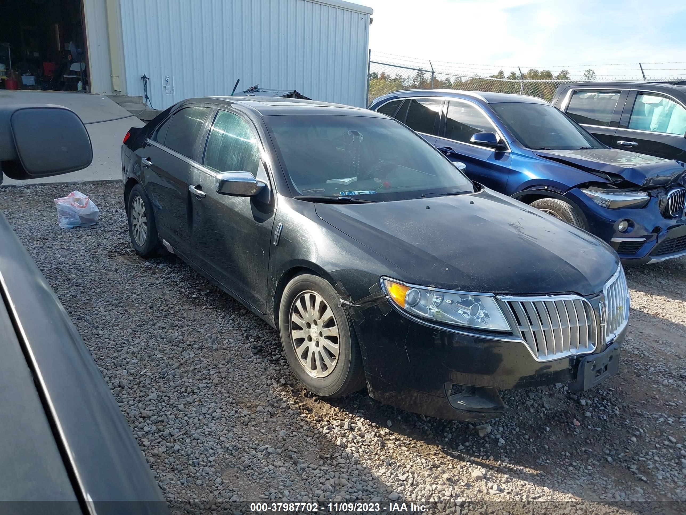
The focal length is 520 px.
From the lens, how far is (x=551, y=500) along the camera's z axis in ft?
7.72

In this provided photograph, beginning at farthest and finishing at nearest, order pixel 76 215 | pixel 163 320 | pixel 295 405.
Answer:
pixel 76 215, pixel 163 320, pixel 295 405

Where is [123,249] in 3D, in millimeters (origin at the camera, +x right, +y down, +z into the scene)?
(-2265, -81, 5359)

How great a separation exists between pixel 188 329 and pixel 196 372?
1.98 ft

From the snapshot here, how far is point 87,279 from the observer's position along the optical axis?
180 inches

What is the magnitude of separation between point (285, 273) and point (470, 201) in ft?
4.43

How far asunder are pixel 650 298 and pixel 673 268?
1.36 metres

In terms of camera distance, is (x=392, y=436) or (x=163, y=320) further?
(x=163, y=320)

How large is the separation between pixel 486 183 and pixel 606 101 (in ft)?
10.0

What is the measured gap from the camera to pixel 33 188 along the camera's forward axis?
7730 millimetres

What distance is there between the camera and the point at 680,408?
10.1 feet

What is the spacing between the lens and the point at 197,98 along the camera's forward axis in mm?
4578

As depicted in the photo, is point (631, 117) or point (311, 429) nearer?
point (311, 429)

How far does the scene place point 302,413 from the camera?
2863 mm

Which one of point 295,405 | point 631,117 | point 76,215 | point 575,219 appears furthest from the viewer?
point 631,117

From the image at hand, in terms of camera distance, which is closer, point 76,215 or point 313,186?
point 313,186

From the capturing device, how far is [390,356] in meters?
2.48

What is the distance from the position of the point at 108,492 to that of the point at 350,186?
104 inches

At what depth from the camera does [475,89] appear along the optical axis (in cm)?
1572

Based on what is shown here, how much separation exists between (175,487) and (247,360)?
1118mm

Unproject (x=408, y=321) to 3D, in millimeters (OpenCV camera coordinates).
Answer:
(306, 296, 2406)

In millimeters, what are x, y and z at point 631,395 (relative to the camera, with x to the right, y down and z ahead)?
(1779, 852, 3193)

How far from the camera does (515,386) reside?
7.93 ft
